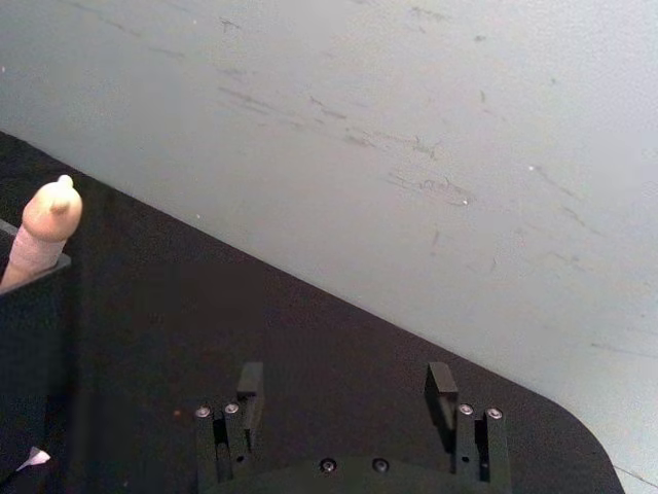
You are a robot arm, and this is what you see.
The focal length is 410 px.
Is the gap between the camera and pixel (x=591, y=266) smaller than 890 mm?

yes

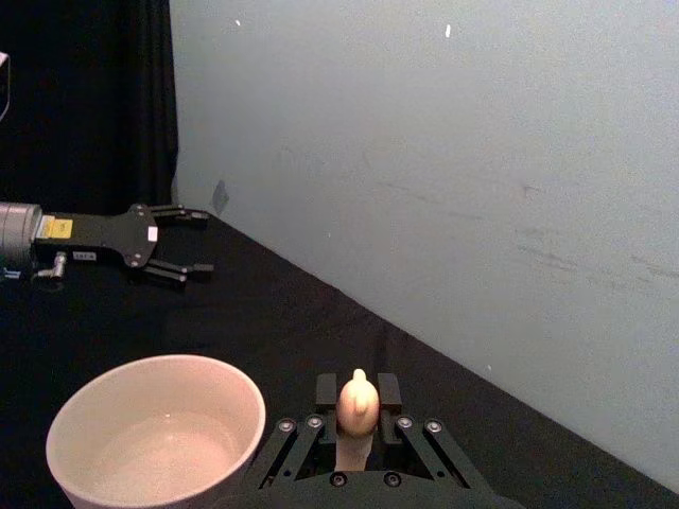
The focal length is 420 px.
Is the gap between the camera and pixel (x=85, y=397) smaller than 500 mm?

yes

